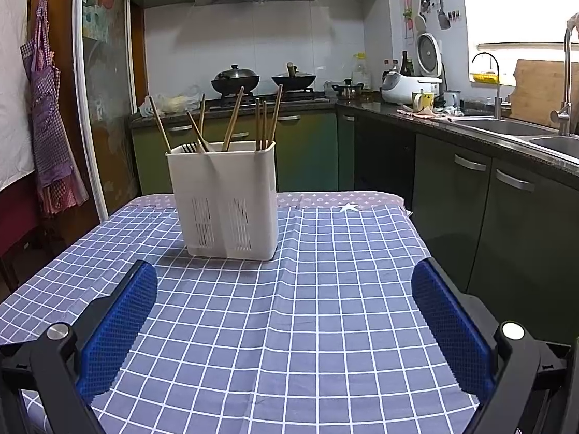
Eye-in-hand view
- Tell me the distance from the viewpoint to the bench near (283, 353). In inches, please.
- roughly 10.7 in
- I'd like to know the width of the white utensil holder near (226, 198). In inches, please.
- roughly 5.6 in
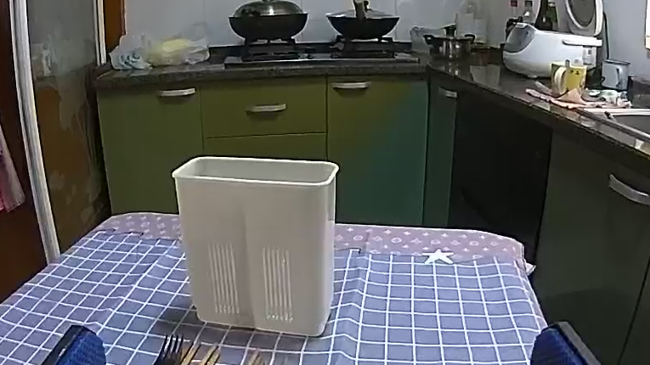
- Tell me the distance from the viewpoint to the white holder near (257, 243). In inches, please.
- roughly 18.2 in
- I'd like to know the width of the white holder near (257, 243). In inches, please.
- roughly 5.7 in
